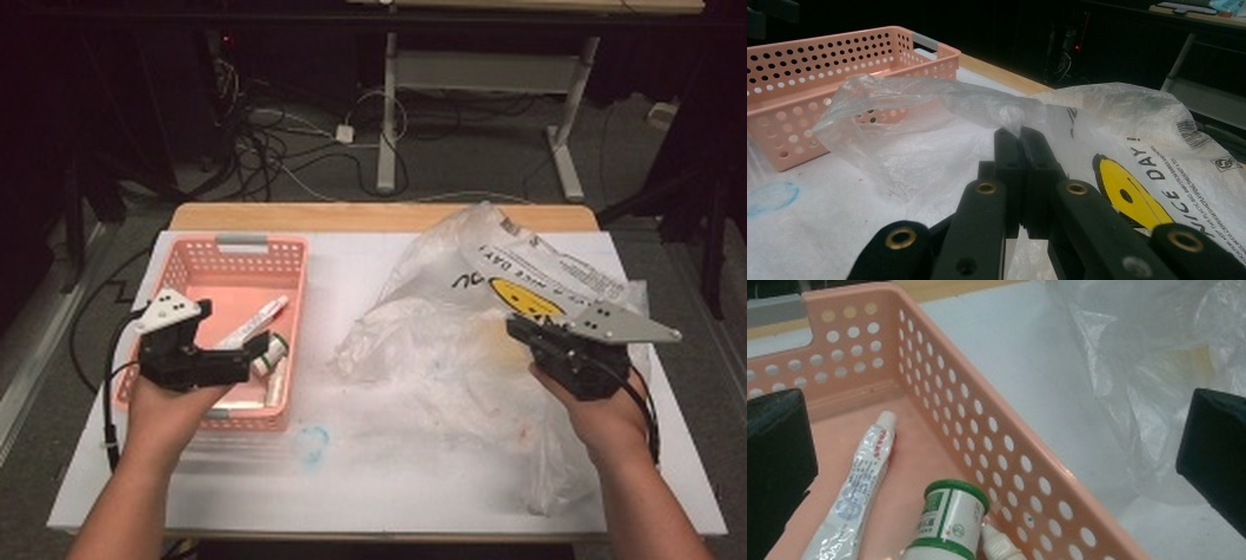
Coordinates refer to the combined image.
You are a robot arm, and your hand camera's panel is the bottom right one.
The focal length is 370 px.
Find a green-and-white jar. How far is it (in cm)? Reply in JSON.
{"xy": [944, 540], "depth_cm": 18.2}
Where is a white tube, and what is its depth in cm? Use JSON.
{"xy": [846, 508], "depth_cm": 21.2}
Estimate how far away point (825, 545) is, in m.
0.200
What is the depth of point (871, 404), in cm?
29.1
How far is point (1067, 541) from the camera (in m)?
0.173
